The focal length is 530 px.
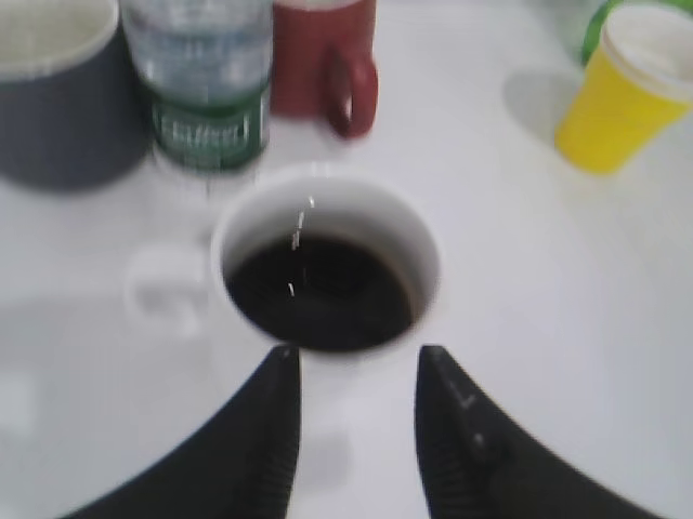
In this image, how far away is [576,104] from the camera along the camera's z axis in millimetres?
325

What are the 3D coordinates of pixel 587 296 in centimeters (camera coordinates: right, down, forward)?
(13.0, 3.0, 28.9)

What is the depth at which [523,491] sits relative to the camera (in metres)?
0.067

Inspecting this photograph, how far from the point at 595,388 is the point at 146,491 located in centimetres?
24.7

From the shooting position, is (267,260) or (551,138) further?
(551,138)

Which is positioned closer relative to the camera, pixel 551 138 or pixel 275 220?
pixel 275 220

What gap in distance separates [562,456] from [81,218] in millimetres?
257

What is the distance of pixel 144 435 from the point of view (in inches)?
8.71

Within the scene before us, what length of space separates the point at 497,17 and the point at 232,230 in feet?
1.065

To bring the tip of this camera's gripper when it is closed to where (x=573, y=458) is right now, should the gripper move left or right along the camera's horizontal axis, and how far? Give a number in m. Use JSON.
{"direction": "right", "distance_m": 0.099}

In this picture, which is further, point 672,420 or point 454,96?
point 454,96

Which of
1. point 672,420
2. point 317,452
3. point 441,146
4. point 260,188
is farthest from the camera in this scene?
point 441,146

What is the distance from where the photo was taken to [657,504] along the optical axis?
23.6 centimetres

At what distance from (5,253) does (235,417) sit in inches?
8.79

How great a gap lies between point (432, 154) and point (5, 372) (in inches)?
9.76

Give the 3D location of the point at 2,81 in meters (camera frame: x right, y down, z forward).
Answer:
(-0.135, -0.063, 0.210)

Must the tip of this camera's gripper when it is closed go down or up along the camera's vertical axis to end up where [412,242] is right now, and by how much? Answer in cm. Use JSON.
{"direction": "up", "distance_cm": 3.5}

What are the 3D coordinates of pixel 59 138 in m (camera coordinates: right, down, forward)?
(-0.128, -0.046, 0.239)

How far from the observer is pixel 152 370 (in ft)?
0.771

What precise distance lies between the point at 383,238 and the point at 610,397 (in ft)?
0.467

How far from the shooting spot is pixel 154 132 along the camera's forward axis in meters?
0.257

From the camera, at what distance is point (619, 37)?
287 millimetres

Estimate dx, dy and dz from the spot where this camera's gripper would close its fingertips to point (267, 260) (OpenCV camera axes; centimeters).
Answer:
(-3.7, -2.7, 10.8)

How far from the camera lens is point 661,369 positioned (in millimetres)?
272

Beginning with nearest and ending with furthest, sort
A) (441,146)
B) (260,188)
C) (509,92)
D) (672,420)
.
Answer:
(260,188) → (672,420) → (441,146) → (509,92)

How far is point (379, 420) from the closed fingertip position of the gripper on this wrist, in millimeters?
127

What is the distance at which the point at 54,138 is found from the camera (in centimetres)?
23.8
